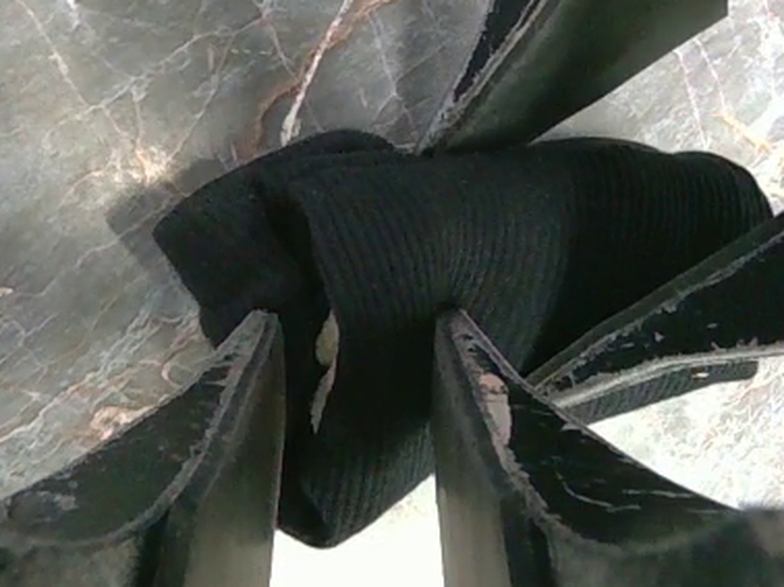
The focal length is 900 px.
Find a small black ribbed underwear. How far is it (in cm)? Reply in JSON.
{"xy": [446, 249], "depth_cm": 13.8}
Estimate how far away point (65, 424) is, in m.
0.148
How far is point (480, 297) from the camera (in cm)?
14.1
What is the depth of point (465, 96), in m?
0.148
